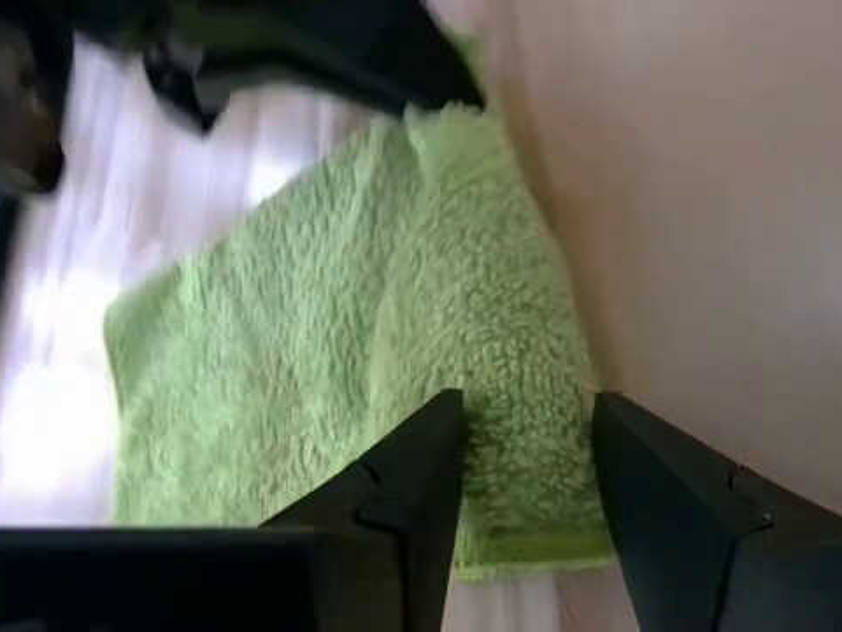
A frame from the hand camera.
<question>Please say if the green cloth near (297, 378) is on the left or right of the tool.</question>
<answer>Left!</answer>
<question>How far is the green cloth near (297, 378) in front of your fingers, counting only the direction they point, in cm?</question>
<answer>Around 5.7 centimetres to go.</answer>
